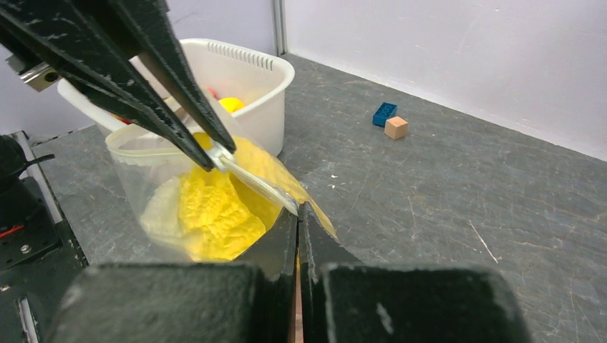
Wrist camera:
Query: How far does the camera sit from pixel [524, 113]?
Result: 60.2 centimetres, roughly.
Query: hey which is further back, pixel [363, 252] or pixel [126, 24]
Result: My answer is pixel [363, 252].
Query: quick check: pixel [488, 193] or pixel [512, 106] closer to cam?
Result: Pixel [488, 193], by the look of it.
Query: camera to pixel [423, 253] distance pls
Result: Somewhere near 39.4 centimetres.
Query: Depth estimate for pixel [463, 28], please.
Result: It's 61.3 centimetres away.
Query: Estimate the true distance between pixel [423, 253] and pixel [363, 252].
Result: They're about 7.6 centimetres apart.
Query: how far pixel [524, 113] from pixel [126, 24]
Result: Roughly 70.1 centimetres.
